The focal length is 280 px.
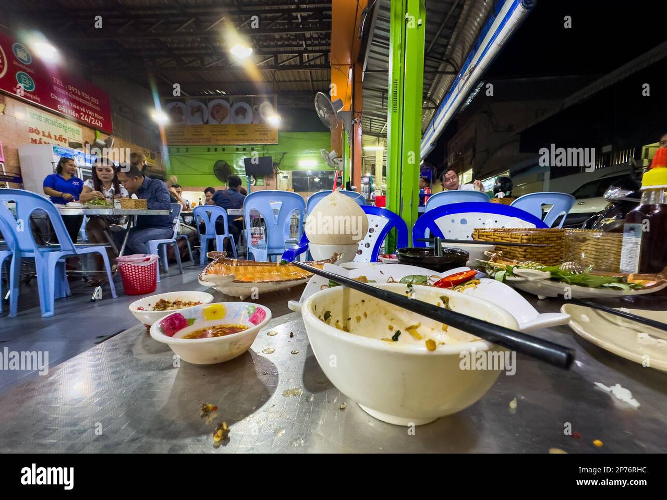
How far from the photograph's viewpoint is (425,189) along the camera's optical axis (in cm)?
551

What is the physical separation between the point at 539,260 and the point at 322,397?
1.10 m

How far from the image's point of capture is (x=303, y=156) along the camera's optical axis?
526 inches

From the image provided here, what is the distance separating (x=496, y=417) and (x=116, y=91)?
14247 millimetres

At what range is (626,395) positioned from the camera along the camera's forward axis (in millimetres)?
441

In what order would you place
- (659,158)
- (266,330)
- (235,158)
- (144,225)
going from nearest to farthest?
(266,330) < (659,158) < (144,225) < (235,158)

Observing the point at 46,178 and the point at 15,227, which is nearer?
the point at 15,227

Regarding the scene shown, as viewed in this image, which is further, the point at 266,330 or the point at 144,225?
the point at 144,225

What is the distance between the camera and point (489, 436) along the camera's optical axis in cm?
37

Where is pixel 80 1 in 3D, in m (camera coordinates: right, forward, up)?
(-6.86, 7.53, 6.73)

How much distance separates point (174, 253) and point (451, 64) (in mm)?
7432

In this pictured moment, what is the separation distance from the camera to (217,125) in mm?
11424

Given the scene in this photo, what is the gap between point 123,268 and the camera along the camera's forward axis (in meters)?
3.17

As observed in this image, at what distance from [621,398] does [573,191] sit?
6927mm

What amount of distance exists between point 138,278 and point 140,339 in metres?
3.18

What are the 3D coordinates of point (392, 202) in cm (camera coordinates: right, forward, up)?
(53, 252, 43)

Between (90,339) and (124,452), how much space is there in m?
2.58

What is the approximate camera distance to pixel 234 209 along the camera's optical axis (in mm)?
5849

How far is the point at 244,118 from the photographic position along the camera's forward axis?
11384mm

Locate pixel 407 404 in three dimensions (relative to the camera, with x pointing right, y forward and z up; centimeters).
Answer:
(9, 33, -18)

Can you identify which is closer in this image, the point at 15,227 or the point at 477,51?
the point at 15,227

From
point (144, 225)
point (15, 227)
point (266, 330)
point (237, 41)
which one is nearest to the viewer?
point (266, 330)

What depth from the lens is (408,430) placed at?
1.22 ft
